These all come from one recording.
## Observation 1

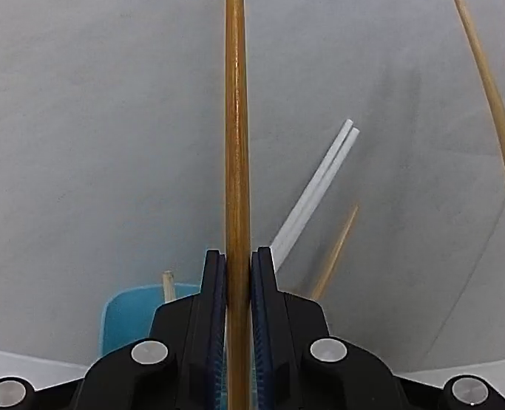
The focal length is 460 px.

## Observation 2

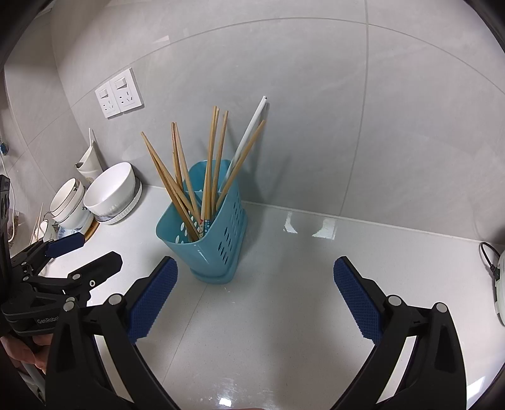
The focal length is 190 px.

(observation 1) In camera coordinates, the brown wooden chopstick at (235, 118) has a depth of 13.3 cm.
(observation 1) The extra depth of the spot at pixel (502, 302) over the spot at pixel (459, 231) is 5.2 cm.
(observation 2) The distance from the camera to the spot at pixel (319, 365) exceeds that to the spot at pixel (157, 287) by 11.1 cm.
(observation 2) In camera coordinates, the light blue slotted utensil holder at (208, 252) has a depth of 23.3 cm.
